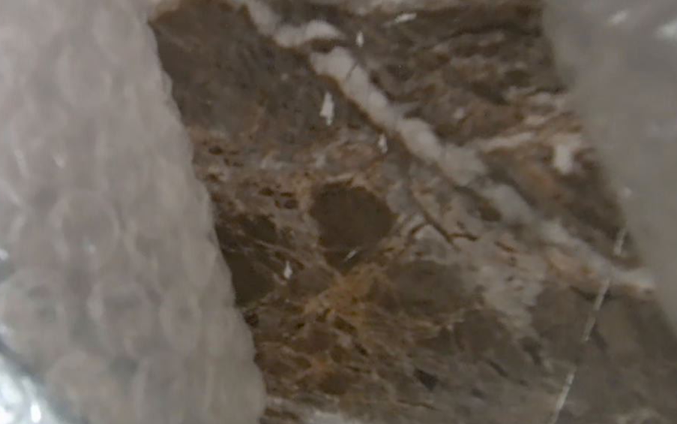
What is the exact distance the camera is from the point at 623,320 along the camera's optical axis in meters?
0.11

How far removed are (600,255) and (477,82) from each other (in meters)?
0.04

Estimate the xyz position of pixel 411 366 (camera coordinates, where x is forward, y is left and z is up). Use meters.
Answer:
(0.114, -0.014, -0.031)

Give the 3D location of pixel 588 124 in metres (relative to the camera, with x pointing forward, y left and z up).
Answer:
(0.106, -0.042, 0.014)

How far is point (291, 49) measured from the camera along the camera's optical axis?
0.339ft

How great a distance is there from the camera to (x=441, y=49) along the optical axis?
0.10m

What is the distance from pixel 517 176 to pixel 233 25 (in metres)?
0.06

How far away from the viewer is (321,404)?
11.5 cm

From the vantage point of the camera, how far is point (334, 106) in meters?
0.10

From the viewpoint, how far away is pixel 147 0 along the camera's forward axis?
0.10 m

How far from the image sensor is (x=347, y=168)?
4.21 inches

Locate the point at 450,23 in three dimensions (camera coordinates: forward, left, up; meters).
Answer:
(0.103, -0.018, 0.031)

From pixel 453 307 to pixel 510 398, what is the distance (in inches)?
0.86

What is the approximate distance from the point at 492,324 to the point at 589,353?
0.02 metres

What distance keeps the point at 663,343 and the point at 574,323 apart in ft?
0.05

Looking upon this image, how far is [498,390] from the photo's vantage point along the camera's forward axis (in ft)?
0.38

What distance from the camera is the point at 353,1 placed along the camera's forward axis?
0.335 feet
